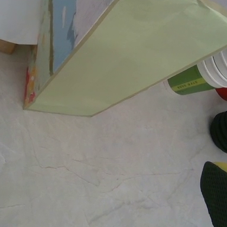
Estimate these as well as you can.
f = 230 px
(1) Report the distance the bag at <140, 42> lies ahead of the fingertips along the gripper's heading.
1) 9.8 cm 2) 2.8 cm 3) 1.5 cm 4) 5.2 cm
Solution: 1)
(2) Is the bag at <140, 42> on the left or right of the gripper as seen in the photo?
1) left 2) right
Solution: 2)
